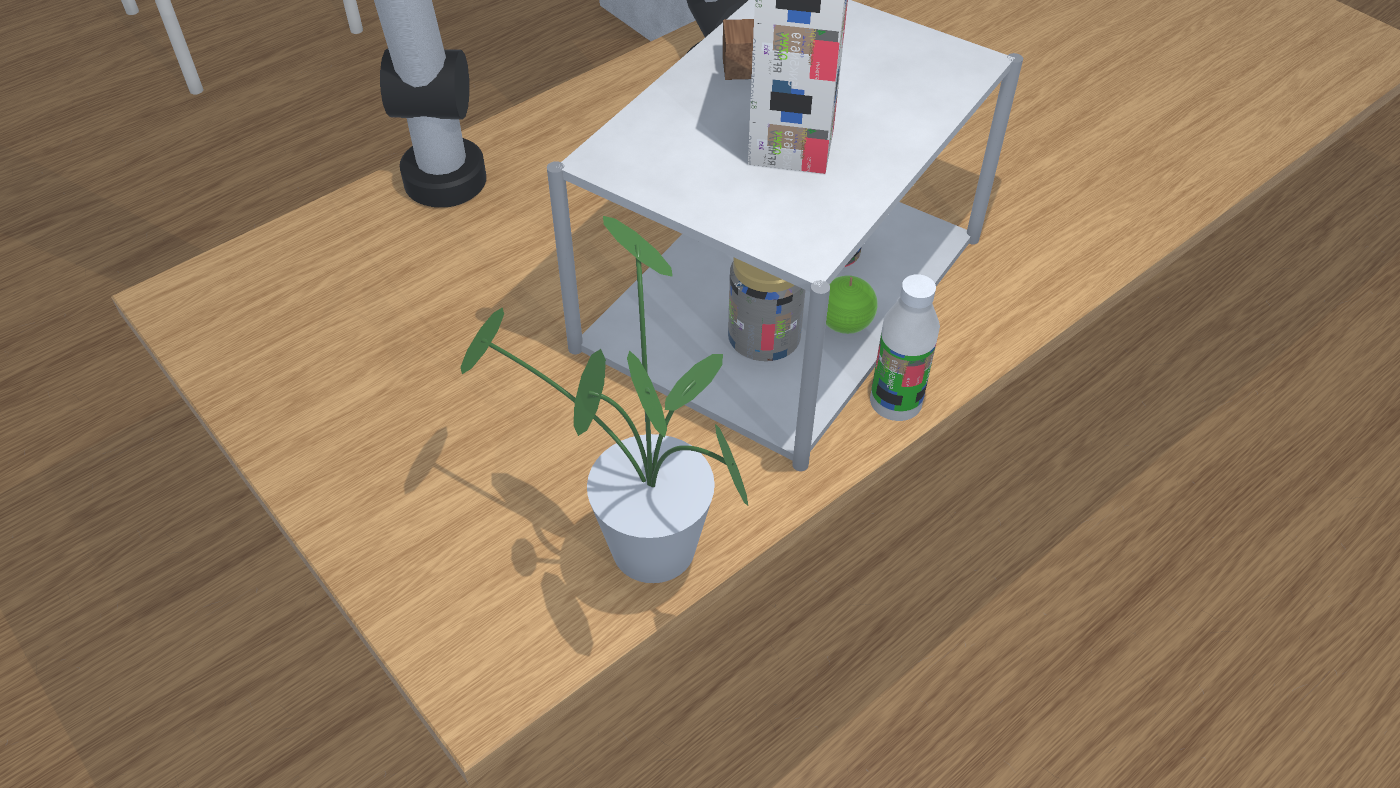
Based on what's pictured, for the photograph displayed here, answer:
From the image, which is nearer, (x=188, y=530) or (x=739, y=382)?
(x=739, y=382)

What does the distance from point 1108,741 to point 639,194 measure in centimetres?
107.9

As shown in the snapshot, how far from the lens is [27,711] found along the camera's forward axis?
1.668 metres

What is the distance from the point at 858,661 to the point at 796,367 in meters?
0.668

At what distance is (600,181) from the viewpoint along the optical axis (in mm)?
1047

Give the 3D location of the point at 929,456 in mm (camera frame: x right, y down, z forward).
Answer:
(374, 102, 1960)

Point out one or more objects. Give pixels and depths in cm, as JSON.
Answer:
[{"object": "jar", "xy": [763, 313], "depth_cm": 115.6}]

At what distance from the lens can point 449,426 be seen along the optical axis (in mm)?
1174

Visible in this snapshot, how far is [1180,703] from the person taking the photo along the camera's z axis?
1.682 meters

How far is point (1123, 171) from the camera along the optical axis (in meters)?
1.427

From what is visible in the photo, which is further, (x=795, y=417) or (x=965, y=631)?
(x=965, y=631)

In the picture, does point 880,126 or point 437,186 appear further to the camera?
point 437,186

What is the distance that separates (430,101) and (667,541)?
58.1 centimetres

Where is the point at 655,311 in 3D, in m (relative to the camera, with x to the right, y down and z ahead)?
(-0.047, -0.086, 1.261)

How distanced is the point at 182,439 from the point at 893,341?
135.5 centimetres

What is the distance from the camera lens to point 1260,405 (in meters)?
2.032

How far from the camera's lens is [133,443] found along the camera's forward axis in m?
1.971

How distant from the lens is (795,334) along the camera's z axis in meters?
1.198
